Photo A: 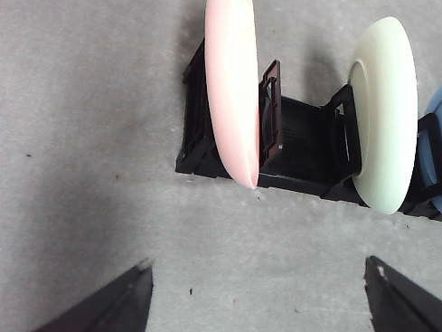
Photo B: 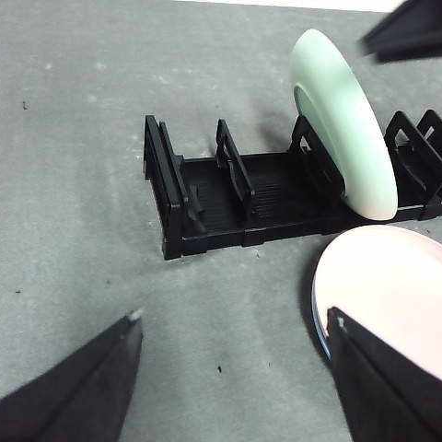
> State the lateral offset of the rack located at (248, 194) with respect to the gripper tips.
0.4 inches right
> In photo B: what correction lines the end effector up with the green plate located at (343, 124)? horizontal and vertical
3.4 inches right, 1.0 inches up
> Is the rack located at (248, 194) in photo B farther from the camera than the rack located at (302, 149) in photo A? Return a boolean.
False
